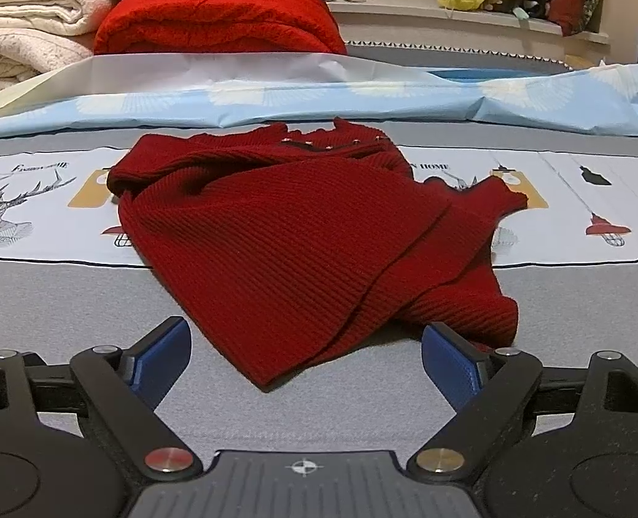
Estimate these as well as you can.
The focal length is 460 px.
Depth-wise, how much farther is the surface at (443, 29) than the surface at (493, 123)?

Approx. 52.1 cm.

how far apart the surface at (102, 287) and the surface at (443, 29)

Approx. 140.0 cm.

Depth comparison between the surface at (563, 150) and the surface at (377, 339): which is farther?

The surface at (563, 150).

